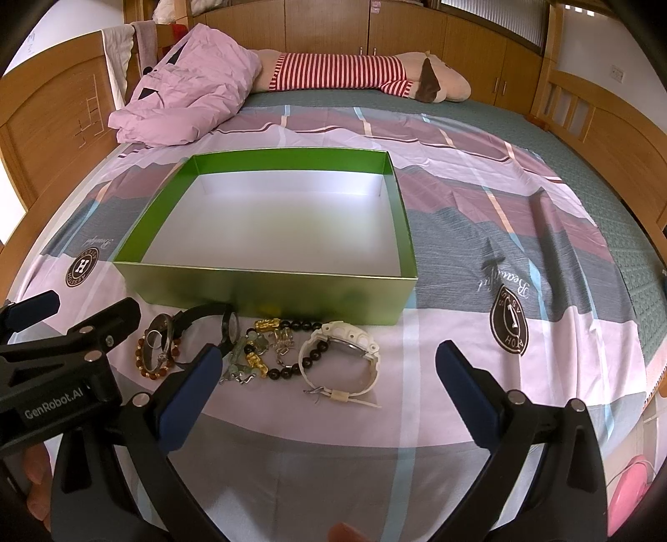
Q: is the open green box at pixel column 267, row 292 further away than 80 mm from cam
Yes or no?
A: yes
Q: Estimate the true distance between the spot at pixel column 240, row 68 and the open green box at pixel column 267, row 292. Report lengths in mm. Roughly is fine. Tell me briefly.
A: Approximately 791 mm.
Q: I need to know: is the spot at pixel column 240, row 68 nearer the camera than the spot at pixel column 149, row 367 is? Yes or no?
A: no
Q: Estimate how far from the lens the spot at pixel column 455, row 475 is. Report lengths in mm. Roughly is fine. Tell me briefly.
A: 135 mm, roughly.
